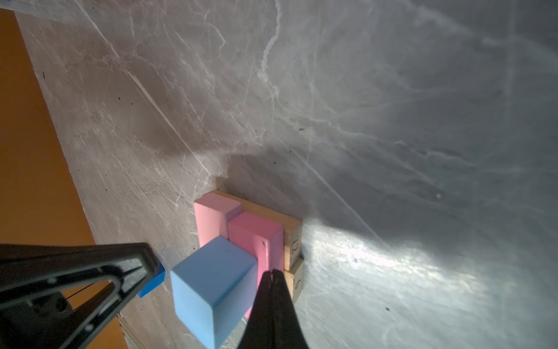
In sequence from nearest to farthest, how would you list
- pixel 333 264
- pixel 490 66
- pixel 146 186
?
pixel 490 66, pixel 333 264, pixel 146 186

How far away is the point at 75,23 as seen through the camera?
23.0cm

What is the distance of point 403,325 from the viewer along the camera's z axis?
0.320ft

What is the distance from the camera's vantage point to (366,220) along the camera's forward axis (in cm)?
9.5

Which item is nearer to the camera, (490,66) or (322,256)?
(490,66)

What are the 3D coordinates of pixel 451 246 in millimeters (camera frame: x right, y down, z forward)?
(72, 29, 79)

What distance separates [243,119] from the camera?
123 mm

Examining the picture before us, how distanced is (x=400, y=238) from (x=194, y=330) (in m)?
0.10

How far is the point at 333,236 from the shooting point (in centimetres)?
10.8

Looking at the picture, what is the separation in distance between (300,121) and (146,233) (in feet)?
0.88

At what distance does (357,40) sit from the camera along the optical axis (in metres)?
0.08

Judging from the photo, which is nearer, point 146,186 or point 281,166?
point 281,166

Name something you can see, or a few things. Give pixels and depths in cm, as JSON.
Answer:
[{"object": "pink bar", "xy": [256, 236], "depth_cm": 9.8}, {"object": "cube", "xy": [211, 278], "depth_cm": 8.9}]

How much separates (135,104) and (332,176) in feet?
0.67

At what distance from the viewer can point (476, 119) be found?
0.07 meters

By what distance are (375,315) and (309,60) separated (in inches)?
5.02

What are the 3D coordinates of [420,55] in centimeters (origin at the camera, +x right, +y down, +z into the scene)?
(5.3, -3.8, 7.0)

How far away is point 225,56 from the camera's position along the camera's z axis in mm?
119
